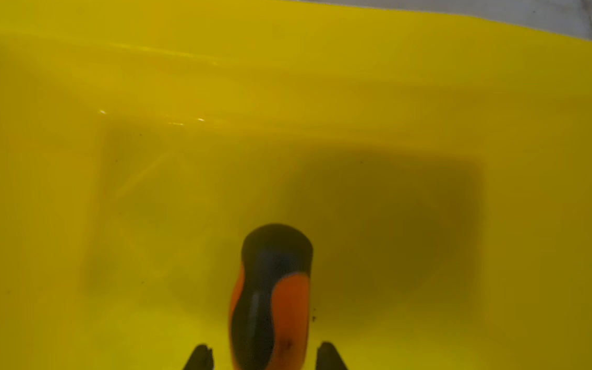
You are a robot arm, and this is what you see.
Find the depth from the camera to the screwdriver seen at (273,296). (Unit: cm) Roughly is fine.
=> 8 cm.
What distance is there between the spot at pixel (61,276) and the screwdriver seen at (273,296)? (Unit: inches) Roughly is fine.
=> 4 in.
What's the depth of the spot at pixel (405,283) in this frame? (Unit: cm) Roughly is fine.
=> 15 cm.
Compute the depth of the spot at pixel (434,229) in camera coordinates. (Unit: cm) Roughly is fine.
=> 15 cm.
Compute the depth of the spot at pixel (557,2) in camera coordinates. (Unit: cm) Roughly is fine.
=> 16 cm.
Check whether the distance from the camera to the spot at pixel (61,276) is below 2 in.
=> No.
